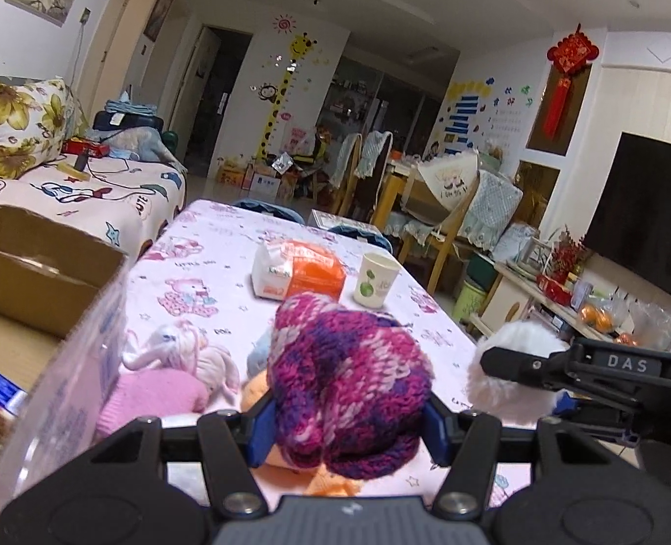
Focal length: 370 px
Out of point 281,234 and point 219,163, the one further from the camera is point 219,163.
For point 296,194 versus point 219,283, the deeper object is point 296,194.
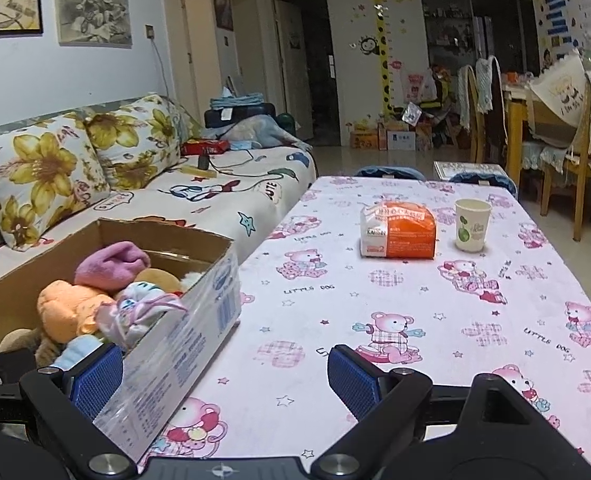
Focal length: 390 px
Out of point 338,193 and point 35,58, the one further from the camera is point 35,58.
For point 443,61 versus point 61,132, the deeper object is point 443,61.
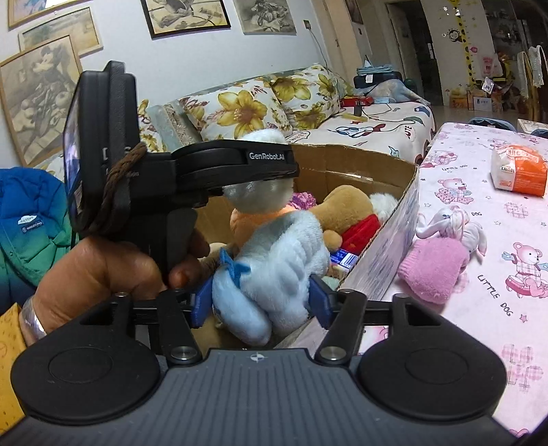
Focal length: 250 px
Out of point 206,126 and point 418,313, the one further from the camera is point 206,126.
For point 357,82 versus point 255,23, the deeper object is point 357,82.
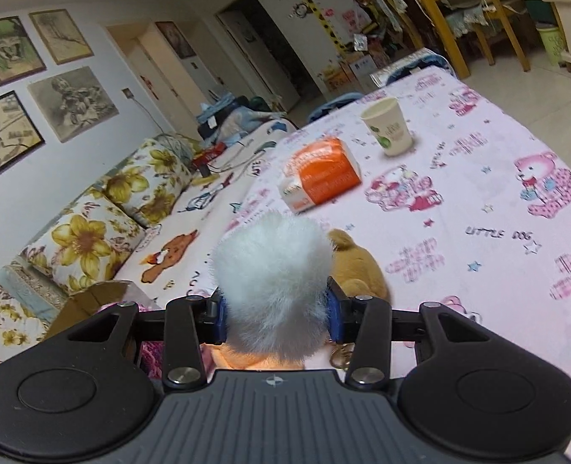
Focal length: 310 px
Out of point 42,94 and point 204,4, the one further from the camera is point 204,4.
For point 157,80 versus point 197,18, the deeper object is point 197,18.
